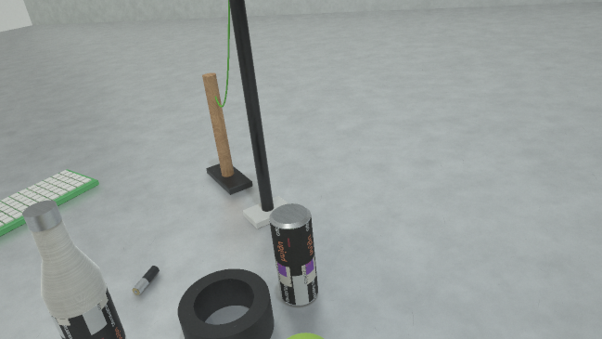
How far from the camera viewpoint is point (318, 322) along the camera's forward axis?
54.2cm

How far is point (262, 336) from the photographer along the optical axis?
20.02 inches

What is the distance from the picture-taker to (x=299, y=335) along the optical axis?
44.8 centimetres

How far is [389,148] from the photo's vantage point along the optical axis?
0.969 m

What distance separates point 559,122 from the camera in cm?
100.9

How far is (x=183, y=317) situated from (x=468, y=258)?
1.338 feet

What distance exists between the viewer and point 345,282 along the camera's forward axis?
60.1 cm

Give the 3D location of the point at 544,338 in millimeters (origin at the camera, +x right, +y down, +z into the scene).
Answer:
(279, 194, 498)

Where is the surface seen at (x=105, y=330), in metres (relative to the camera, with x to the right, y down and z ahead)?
(-0.215, 0.176, 0.455)

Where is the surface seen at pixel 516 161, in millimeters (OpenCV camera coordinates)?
(433, -17, 864)

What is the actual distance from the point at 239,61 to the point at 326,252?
32.4 cm

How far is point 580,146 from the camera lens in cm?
89.6

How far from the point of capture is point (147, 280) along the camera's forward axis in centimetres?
62.3

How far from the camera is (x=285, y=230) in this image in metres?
0.509

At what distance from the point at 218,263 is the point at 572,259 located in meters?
0.514
